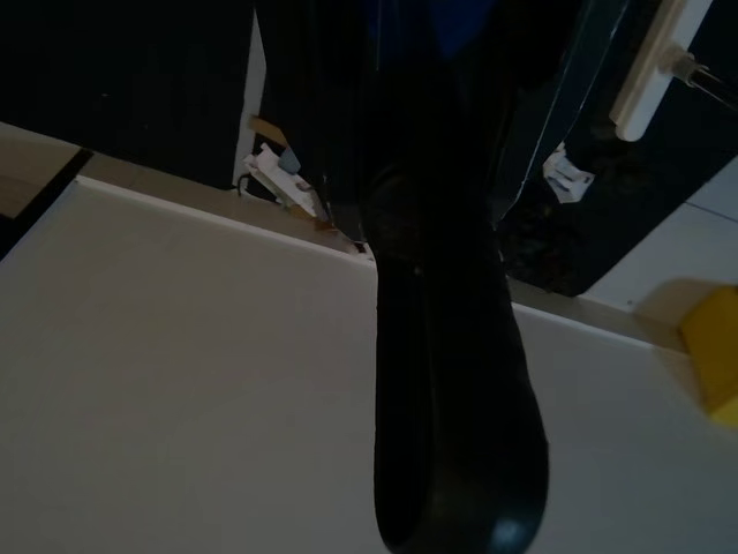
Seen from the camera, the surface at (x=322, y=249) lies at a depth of 63.3 centimetres.
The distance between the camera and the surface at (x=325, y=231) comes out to 65.4 centimetres.
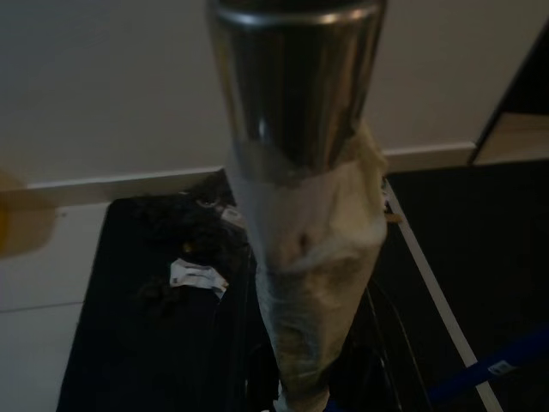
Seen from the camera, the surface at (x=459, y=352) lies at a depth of 69.9 centimetres.
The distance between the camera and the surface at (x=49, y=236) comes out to 88.4 centimetres.
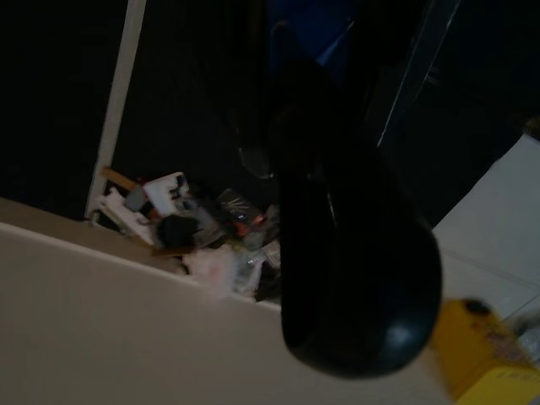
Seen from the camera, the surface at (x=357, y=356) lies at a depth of 5.7 centimetres.
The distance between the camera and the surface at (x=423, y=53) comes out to 6.5 centimetres.
